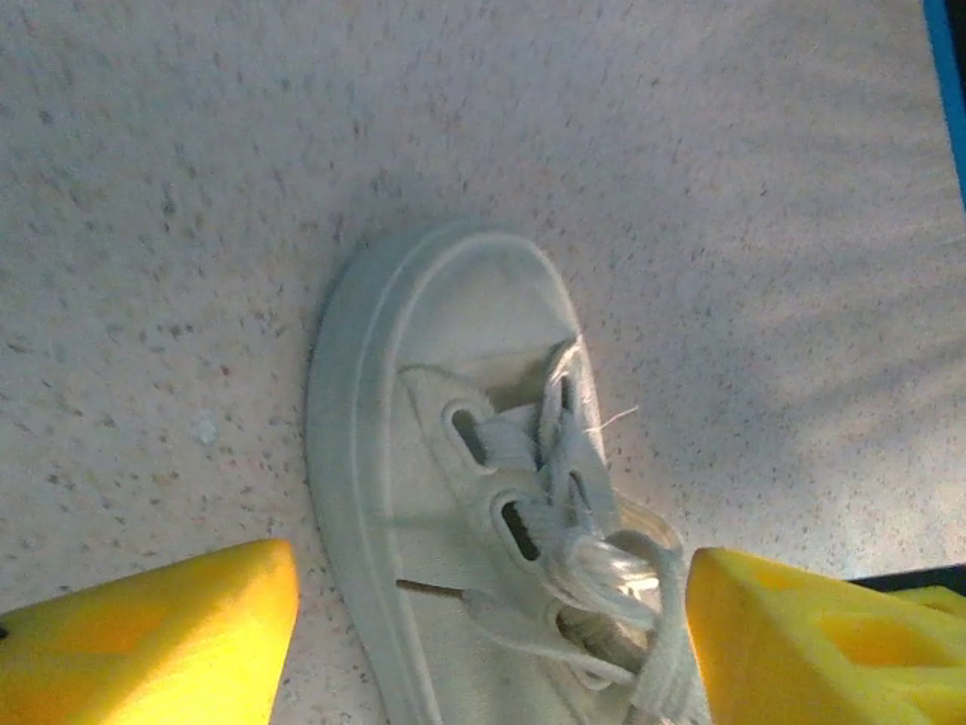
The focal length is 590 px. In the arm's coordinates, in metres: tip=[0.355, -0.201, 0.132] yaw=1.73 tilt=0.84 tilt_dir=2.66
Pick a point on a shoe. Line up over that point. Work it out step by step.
Shoe: at (515, 595)
Going straight down, the gripper lands at: (287, 515)
Error right in the image ≈ 0.050 m
Error up in the image ≈ -0.020 m
Image right, in the arm's axes = (cos(yaw), sin(yaw)) = (cos(1.73), sin(1.73)) = (-0.159, 0.987)
Image up, in the arm's axes = (-sin(yaw), cos(yaw)) = (-0.987, -0.159)
Move = error right × image right + error up × image up = 0.050 × (-0.159, 0.987) + (-0.020) × (-0.987, -0.159) = (0.012, 0.053) m
Goal = tip + move = (0.355, -0.201) + (0.012, 0.053) = (0.367, -0.148) m
Length of the move = √(0.012² + 0.053²) = 0.054 m
Lined up before the move (within 0.02 m)? 0.054 ≥ 0.02, so no
